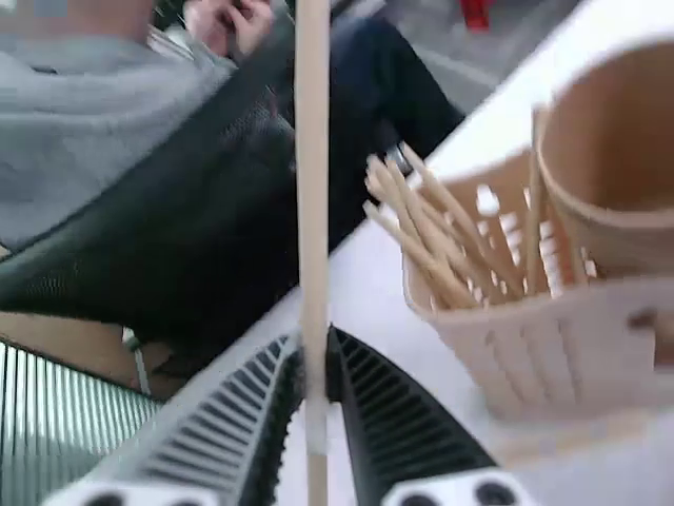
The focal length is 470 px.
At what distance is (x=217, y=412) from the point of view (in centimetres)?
9.6

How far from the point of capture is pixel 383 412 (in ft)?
0.324

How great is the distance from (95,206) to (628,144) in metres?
0.400

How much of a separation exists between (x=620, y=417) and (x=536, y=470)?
0.061m

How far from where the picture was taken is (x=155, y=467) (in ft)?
0.268

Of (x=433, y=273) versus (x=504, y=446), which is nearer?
(x=433, y=273)

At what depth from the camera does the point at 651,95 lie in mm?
192

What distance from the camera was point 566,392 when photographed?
27.3 cm

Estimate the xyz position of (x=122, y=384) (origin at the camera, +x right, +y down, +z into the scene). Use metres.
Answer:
(-0.504, 0.305, 1.119)

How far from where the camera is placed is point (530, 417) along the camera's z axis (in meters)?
0.311

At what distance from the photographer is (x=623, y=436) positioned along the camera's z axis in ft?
0.943

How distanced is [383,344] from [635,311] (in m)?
0.222

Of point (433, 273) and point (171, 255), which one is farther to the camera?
point (171, 255)

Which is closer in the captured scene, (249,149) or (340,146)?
(249,149)

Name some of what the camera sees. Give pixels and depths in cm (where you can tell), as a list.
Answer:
- held chopstick (312, 158)
- basket (527, 336): 21.9 cm

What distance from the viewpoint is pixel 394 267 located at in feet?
1.423

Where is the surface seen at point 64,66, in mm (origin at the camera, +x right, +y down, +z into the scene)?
(-243, -166, 424)

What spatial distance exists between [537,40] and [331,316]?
1465 millimetres
